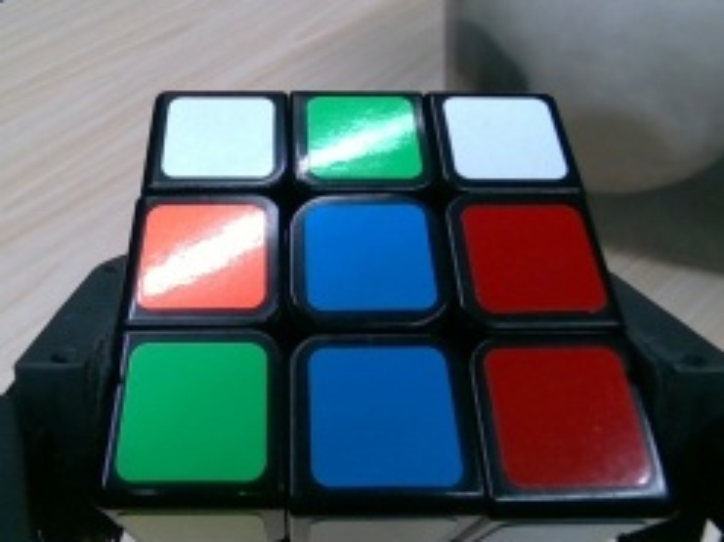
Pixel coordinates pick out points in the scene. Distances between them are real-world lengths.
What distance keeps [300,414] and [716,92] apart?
0.579 feet

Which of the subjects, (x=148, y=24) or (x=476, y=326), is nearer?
(x=476, y=326)

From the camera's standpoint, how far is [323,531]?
0.069m

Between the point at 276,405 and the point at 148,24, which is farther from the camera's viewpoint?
the point at 148,24

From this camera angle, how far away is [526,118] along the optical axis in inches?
3.60

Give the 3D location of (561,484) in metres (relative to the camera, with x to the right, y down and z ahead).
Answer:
(0.019, 0.021, 0.065)

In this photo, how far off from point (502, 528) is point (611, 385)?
0.063 ft

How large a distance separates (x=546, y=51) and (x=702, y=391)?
0.146 metres

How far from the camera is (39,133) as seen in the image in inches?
12.41

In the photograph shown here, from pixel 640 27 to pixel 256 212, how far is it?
5.76 inches

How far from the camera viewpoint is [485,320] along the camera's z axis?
2.89 inches

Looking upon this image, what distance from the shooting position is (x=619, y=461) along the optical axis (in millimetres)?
67

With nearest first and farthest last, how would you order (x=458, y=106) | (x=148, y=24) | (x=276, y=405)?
(x=276, y=405)
(x=458, y=106)
(x=148, y=24)

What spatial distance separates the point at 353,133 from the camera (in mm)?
87

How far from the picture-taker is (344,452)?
0.211 feet

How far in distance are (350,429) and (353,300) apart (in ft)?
0.049

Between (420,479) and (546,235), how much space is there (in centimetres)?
3.4

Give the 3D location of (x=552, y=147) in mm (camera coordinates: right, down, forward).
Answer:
(25, -17, 89)

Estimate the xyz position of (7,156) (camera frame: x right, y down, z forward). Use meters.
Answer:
(-0.181, -0.058, 0.306)

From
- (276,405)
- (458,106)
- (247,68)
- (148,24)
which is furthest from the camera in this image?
(148,24)

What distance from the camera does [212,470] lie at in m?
0.062

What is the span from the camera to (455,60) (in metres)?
0.219
